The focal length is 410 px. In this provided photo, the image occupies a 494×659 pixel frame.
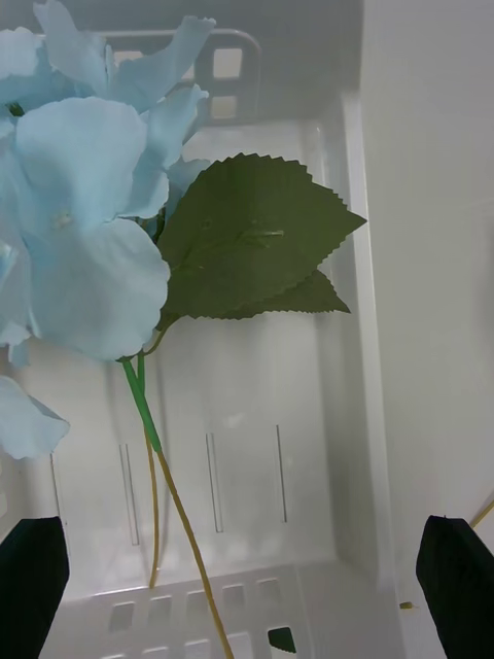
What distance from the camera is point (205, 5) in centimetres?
17.7

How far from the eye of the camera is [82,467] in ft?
0.922

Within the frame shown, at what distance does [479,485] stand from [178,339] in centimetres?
26.9

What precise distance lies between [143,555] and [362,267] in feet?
0.834

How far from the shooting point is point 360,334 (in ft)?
0.871

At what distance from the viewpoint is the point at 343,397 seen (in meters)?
0.296

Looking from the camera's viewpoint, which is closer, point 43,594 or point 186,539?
point 43,594

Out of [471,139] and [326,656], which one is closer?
[326,656]

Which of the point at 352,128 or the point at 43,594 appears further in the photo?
the point at 352,128

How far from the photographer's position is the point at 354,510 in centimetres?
29.4

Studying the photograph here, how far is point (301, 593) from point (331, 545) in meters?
0.046

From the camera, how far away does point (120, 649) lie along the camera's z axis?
0.244 m

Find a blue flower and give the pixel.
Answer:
(83,206)

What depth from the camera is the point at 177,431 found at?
0.945 ft

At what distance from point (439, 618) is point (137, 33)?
24.7cm

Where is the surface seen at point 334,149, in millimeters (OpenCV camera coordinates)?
(61, -122, 271)

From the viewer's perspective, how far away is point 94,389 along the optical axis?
0.920ft

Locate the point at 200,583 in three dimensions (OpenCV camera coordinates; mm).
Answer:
(-32, 183, 288)
